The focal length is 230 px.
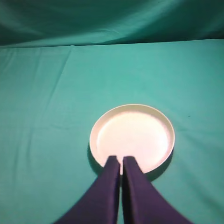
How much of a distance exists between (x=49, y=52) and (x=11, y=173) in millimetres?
454

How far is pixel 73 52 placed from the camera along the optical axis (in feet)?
2.58

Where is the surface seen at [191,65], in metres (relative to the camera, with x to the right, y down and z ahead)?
(0.225, -0.132, 0.638)

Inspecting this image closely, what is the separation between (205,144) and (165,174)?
0.11 meters

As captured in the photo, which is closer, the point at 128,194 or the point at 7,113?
the point at 128,194

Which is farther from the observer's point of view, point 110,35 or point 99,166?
point 110,35

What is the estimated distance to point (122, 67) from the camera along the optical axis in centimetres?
68.7

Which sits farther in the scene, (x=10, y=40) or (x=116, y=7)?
(x=10, y=40)

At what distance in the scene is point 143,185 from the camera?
8.6 cm

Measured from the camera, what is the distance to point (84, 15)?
2.418 feet

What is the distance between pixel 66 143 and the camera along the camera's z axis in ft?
1.78

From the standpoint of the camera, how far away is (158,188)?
1.431 feet

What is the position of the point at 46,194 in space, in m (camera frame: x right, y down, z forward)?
(-0.129, 0.161, 0.465)

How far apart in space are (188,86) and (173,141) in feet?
0.62

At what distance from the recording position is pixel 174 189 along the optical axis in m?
0.43

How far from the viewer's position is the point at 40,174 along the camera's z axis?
498 millimetres

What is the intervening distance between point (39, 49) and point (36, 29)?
6.7cm

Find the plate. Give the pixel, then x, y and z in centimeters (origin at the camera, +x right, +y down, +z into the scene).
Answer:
(135, 133), at (5.3, 4.8, 52.2)
